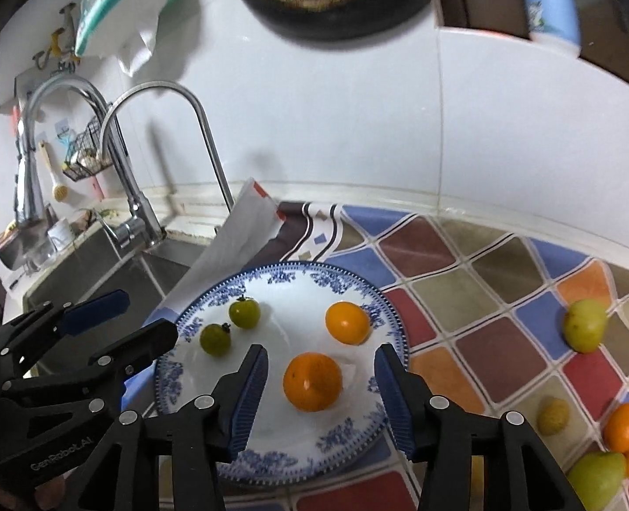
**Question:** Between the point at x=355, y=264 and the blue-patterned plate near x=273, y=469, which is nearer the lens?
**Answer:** the blue-patterned plate near x=273, y=469

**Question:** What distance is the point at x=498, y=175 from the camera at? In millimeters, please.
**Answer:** 222 millimeters

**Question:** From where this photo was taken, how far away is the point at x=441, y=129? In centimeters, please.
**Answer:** 22.7 centimeters

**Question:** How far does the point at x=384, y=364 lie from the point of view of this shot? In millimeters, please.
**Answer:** 100 millimeters

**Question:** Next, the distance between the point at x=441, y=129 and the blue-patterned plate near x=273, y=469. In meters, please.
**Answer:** 0.315 meters

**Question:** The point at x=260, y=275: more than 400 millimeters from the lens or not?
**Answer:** no

